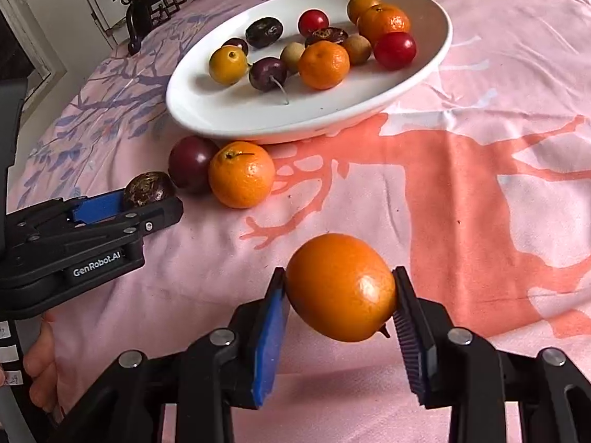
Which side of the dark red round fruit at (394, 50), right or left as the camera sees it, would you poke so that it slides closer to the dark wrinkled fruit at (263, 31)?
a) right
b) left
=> a) right
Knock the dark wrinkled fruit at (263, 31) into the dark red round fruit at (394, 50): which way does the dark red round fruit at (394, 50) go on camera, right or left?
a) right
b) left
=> a) right
